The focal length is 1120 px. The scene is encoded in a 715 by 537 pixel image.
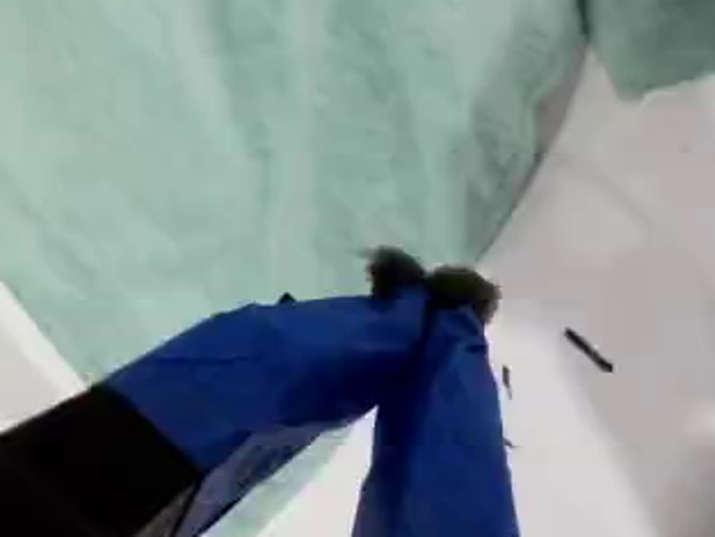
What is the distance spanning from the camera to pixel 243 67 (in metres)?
0.325

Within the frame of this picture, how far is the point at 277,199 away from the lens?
1.076ft

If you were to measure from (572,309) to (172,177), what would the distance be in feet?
0.432

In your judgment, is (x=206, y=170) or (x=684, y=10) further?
(x=206, y=170)

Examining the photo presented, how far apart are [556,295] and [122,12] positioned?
0.518 ft

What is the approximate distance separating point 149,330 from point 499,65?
153 mm

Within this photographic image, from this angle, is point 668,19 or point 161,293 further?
point 161,293

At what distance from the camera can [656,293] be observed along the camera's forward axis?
0.932ft

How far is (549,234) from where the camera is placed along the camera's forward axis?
0.296 metres

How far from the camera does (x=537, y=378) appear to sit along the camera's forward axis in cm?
30.5

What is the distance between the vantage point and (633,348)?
11.40 inches

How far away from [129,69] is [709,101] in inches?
6.97

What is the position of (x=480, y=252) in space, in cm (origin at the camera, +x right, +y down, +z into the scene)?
(3.3, -0.4, 30.2)

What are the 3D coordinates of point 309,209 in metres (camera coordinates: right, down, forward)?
(-0.013, -0.017, 0.319)

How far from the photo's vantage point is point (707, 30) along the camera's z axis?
0.823ft

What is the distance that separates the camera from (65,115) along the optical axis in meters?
0.370

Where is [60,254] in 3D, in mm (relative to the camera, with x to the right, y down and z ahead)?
(-100, -4, 383)

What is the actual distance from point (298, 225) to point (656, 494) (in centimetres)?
12.5

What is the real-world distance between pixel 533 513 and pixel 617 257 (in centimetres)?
7.8

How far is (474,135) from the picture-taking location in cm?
29.0

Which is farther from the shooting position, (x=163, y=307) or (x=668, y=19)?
(x=163, y=307)
